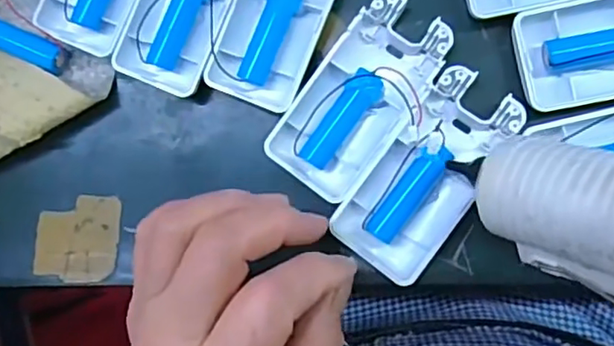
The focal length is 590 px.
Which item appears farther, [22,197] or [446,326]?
[446,326]

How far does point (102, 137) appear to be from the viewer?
293mm

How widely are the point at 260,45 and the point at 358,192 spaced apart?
82mm

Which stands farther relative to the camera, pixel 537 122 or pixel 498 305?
pixel 498 305

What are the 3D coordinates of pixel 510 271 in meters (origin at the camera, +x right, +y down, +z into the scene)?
(0.088, 0.042, 0.259)

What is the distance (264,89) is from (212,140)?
3.5cm

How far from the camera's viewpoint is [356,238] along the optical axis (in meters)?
0.27

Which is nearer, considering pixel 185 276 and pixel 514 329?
pixel 185 276

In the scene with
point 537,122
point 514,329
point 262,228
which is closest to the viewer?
point 262,228

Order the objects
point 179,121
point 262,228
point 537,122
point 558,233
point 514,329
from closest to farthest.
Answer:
point 558,233 < point 262,228 < point 537,122 < point 179,121 < point 514,329

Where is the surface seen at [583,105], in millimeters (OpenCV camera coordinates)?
(116, -29, 249)

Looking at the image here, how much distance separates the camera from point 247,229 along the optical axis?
0.698 feet

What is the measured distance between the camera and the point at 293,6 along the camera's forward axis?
26.9 cm

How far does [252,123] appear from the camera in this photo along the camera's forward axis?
27.9 centimetres

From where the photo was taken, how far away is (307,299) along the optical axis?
0.21 metres

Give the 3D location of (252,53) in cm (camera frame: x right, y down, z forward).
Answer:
(-2.6, -5.6, 27.0)

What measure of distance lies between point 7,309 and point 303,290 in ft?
1.43

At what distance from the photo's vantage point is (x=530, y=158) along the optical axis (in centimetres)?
20.7

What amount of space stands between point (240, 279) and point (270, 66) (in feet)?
0.35

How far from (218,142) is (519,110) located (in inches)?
5.43

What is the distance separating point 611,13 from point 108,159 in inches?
9.54

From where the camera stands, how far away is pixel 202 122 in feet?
0.93

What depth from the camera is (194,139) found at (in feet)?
0.93
